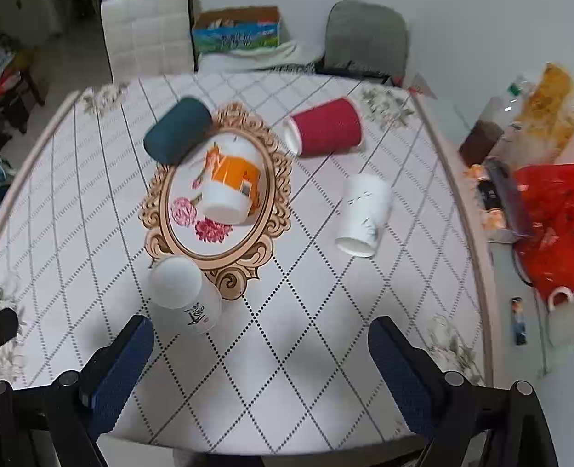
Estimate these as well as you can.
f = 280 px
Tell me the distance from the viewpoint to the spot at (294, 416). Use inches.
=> That's 10.6 in.
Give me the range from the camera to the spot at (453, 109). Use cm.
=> Depth: 63.1 cm.
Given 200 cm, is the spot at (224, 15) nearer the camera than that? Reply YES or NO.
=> YES
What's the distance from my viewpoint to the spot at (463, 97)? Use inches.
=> Around 29.9 in.
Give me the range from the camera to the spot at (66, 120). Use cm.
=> The camera is 46.6 cm from the spot at (66, 120).
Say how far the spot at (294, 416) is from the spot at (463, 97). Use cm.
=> That's roughly 103.2 cm.
